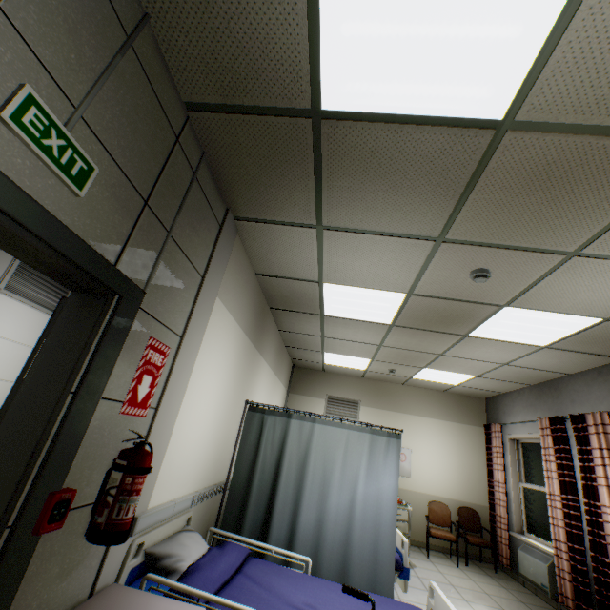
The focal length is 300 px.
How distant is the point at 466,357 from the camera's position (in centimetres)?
503

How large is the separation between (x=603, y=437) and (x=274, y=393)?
4.86m

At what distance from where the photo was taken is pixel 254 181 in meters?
2.29

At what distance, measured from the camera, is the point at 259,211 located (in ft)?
8.48

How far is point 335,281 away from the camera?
3.47 meters

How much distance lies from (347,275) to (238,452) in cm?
233

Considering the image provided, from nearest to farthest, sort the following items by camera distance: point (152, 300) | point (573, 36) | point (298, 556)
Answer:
point (573, 36)
point (152, 300)
point (298, 556)

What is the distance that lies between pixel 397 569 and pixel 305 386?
4745 mm

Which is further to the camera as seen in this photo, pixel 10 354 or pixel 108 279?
pixel 10 354

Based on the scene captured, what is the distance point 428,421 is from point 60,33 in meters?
8.27

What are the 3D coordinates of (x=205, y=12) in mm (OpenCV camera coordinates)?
(-454, -1333, 1392)

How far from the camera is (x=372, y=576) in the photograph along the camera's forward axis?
2.94m

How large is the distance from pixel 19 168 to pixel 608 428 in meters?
6.04

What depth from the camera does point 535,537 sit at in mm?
5301

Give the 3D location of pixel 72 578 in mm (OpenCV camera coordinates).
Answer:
(-1120, 1318, 1472)

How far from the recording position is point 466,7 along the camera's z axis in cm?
122

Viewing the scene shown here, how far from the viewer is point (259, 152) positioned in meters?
2.04

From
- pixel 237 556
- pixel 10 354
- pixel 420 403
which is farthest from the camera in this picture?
pixel 420 403

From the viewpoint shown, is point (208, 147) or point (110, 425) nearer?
point (110, 425)

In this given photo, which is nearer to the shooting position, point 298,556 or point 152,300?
point 152,300

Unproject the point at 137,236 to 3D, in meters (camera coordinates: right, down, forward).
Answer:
(-0.87, -0.35, 1.59)

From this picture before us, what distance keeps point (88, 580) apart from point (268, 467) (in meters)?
1.99

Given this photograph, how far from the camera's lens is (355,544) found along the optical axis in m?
3.02
